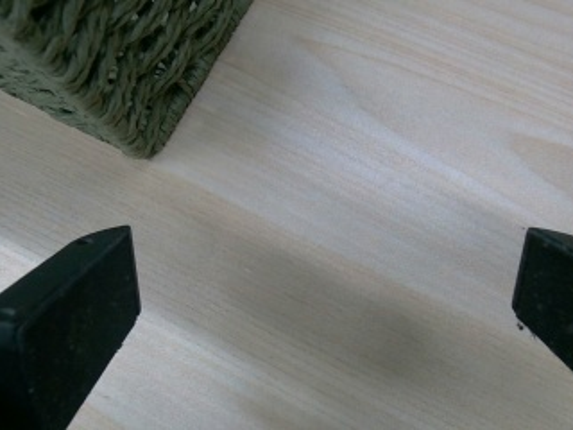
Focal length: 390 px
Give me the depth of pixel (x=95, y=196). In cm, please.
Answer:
about 14.3 cm
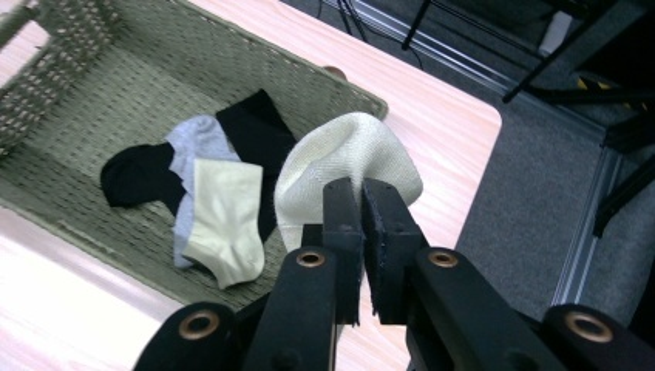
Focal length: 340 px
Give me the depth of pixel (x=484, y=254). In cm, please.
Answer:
about 106.3 cm
